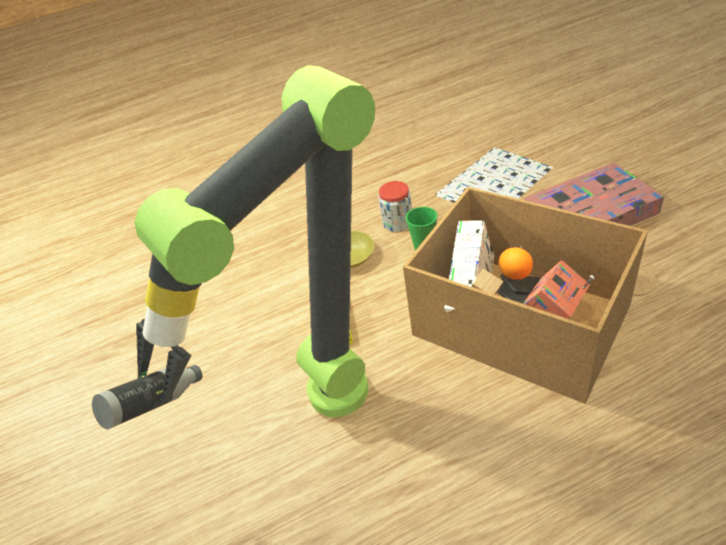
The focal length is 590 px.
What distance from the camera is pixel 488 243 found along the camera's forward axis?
135.8cm

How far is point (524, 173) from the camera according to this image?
1.76 meters

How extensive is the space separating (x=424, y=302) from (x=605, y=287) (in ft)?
1.41

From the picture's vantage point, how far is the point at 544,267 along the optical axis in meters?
1.41

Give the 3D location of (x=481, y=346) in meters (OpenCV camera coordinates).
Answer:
(0.250, 0.156, 1.255)

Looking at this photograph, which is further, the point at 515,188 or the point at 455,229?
the point at 515,188

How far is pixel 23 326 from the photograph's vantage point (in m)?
1.60

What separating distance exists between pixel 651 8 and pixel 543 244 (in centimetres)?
167.0

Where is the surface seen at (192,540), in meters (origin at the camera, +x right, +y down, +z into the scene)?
(-0.316, 0.497, 1.101)

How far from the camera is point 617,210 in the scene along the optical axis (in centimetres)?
150.1

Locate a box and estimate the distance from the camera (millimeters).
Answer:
[604, 196], 1546 millimeters

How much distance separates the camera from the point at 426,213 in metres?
1.56

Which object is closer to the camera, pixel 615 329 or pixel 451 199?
pixel 615 329

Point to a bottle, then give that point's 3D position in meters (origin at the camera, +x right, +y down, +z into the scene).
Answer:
(138,397), at (-0.343, 0.191, 0.907)

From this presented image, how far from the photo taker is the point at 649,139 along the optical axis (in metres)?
1.79

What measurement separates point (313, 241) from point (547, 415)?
587mm

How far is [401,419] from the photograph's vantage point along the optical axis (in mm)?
1222

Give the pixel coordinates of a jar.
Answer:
(395,205)

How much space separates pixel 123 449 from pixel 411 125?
136.4 cm

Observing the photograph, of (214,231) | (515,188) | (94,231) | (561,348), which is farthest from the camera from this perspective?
(94,231)
